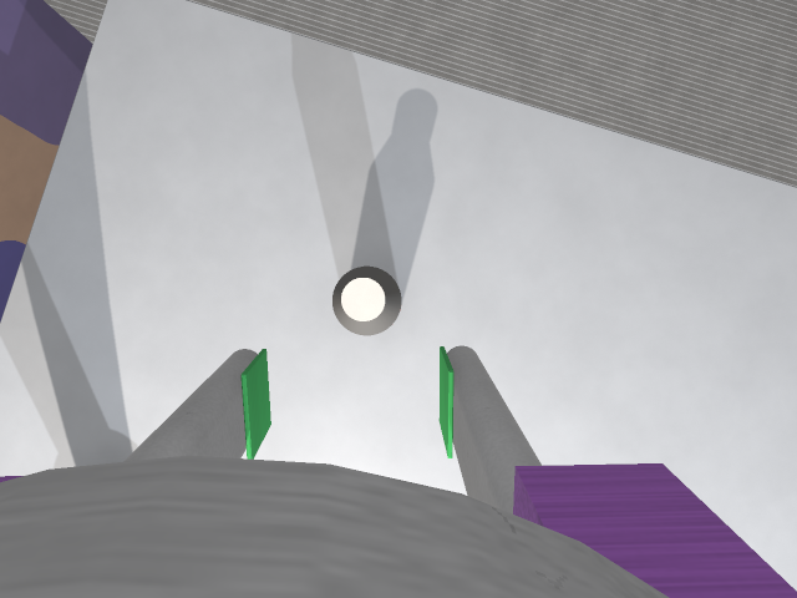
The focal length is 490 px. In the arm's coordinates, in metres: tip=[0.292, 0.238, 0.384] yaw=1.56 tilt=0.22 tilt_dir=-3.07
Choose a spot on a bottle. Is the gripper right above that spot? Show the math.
Bottle: at (366, 300)
Going straight down, the gripper lands at: (385, 334)
Gap right in the image: about -0.008 m
Gap up in the image: about 0.029 m
Image right, in the arm's axes = (cos(yaw), sin(yaw)) = (cos(1.56), sin(1.56)) = (0.011, 1.000)
Image up, in the arm's axes = (-sin(yaw), cos(yaw)) = (-1.000, 0.011)
Move = gap right * image right + gap up * image up = -0.008 * (0.011, 1.000) + 0.029 * (-1.000, 0.011) = (-0.029, -0.008) m
Target = tip + move = (0.292, 0.238) + (-0.029, -0.008) = (0.263, 0.230) m
Length of the move = sqrt((-0.029)^2 + (-0.008)^2) = 0.030 m
Lined up (within 0.02 m)? 0.030 >= 0.02, so no
